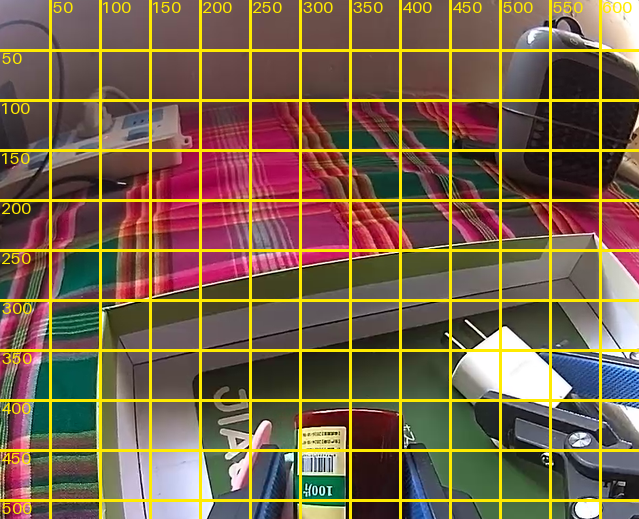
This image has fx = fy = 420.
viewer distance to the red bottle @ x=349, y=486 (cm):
9.0
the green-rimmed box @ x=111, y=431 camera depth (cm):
11.4
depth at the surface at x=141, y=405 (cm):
14.8
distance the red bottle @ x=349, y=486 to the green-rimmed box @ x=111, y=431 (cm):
7.8
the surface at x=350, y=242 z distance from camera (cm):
23.2
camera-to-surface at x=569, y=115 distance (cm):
26.3
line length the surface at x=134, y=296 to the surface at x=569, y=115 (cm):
31.2
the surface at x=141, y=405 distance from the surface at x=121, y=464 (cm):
3.7
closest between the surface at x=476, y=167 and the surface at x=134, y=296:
surface at x=134, y=296
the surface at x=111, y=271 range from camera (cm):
20.5
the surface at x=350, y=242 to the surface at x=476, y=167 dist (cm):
16.4
